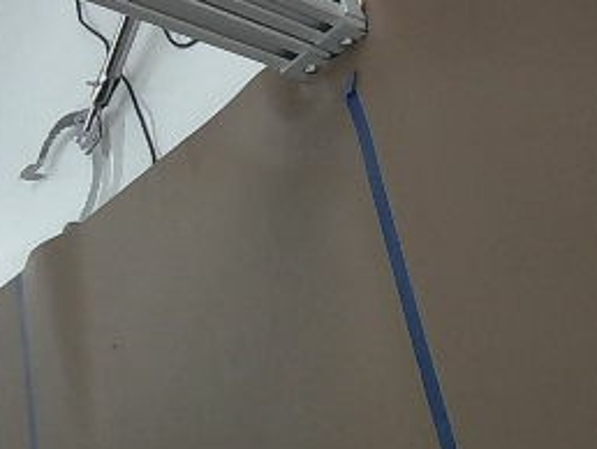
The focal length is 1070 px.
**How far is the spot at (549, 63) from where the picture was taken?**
22.0 in

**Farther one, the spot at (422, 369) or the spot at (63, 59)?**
the spot at (63, 59)

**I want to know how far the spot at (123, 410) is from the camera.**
30.9 in

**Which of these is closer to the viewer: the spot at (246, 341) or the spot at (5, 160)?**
the spot at (246, 341)

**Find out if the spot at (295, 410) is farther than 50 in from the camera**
no

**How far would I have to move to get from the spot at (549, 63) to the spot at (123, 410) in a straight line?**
16.1 in

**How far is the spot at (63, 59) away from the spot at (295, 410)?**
24.5 in

